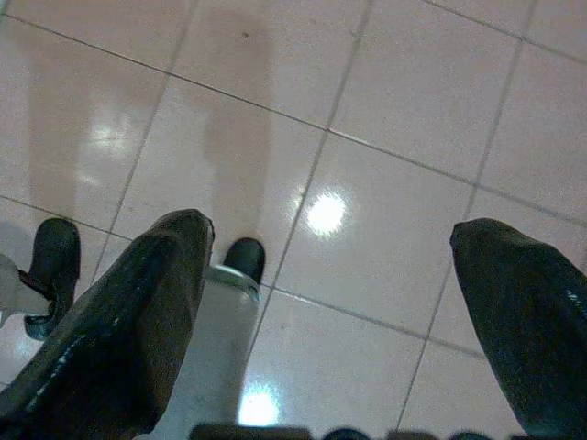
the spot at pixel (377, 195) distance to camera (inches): 25.7
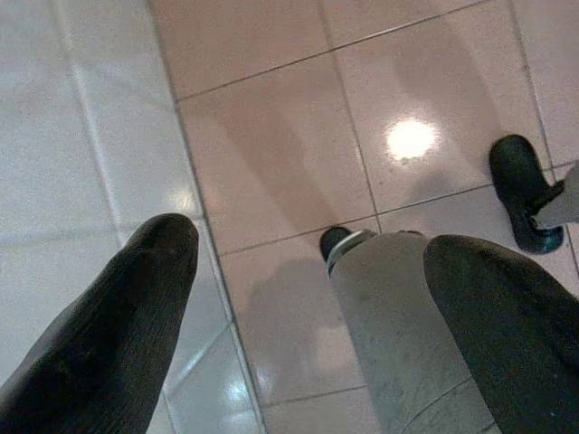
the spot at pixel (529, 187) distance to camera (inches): 22.7
